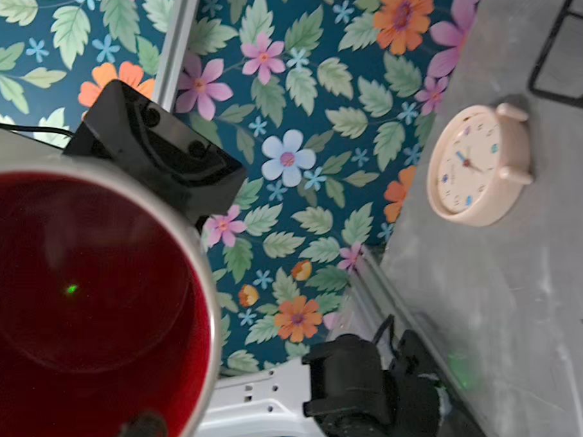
Q: I'm trying to figure out if the spot at [443, 255] or the spot at [478, 414] is closer to the camera. Which?
A: The spot at [478, 414] is nearer.
Q: the spot at [557, 287] or the spot at [445, 102] nearer to camera
A: The spot at [557, 287], it seems.
Q: distance camera the spot at [373, 261]
A rough figure will do.
A: About 72 centimetres from the camera.
Q: Could you estimate how far the spot at [281, 166] is from the camera? A rough figure will do.
A: Somewhere near 71 centimetres.
Q: Guess how far the spot at [90, 76] is from the lens. A rough figure will do.
A: Depth: 62 centimetres.
Q: Estimate the distance that separates the spot at [443, 255] and the spot at [445, 102]. A rough figure will do.
A: It comes to 21 centimetres.
